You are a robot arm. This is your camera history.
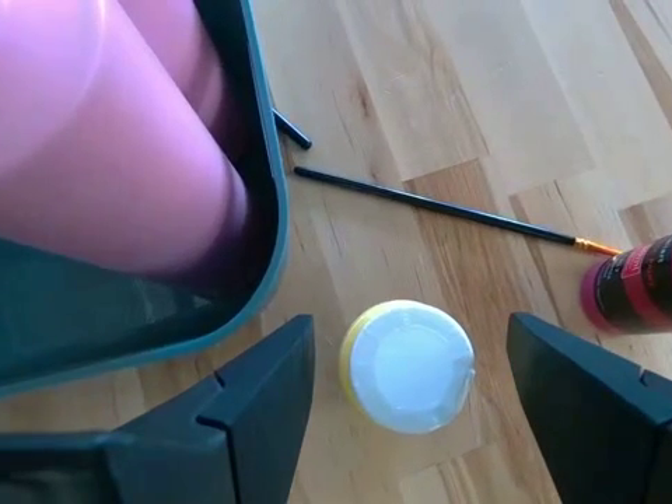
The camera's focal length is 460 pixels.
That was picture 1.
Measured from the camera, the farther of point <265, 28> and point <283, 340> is point <265, 28>.
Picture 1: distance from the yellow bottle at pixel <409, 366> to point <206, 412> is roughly 4.4 cm
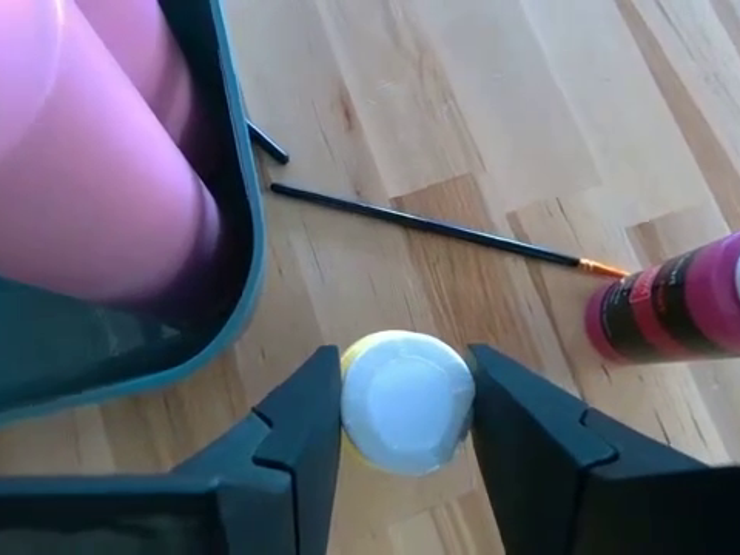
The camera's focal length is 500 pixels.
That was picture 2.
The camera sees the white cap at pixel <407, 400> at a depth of 9.4 cm.
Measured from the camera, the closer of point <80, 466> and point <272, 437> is point <272, 437>.
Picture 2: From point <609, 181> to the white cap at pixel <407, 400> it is 16.7 cm.
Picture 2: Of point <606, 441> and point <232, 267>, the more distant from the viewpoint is point <232, 267>.
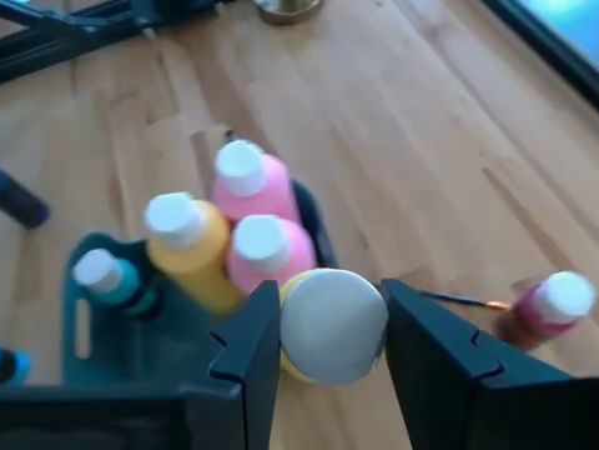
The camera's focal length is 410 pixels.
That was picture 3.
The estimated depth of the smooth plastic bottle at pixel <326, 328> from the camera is 9.4 cm.
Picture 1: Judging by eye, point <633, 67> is 21.1 cm from the camera.
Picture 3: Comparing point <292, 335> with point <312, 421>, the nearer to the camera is point <292, 335>.
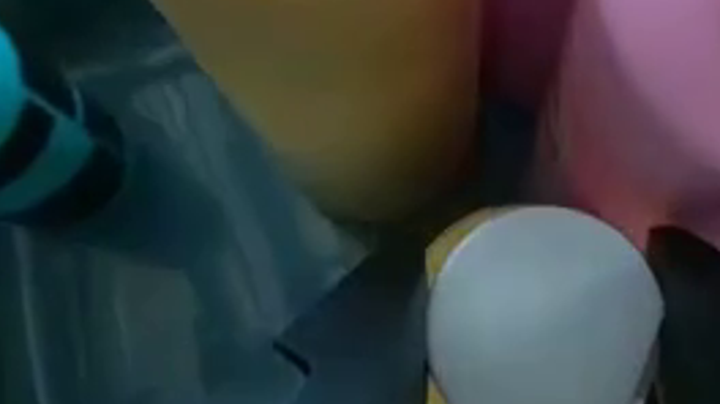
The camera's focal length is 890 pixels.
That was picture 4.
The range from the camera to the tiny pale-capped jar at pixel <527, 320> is 9.5 cm.
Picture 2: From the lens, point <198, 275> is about 14.5 cm away.
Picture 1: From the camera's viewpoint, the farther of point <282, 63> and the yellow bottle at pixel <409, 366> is point <282, 63>.
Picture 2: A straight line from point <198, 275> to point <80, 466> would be 9.8 cm long.
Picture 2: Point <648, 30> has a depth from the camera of 23.1 cm.
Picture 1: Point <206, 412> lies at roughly 6.3 cm from the camera.
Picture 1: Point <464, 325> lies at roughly 19.1 cm from the camera.
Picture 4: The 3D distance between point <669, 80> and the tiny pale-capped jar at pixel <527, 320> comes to 3.0 cm.
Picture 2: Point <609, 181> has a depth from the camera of 21.5 cm.
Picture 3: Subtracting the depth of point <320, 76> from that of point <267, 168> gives -23.6 cm.
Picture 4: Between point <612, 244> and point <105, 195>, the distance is 14.7 cm.
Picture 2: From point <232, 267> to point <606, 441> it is 13.0 cm.
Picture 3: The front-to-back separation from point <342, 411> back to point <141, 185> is 12.9 cm.
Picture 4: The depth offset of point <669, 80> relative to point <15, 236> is -14.2 cm.
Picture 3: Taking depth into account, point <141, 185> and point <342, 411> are 30.9 cm apart.
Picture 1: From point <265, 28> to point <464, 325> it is 17.1 cm.
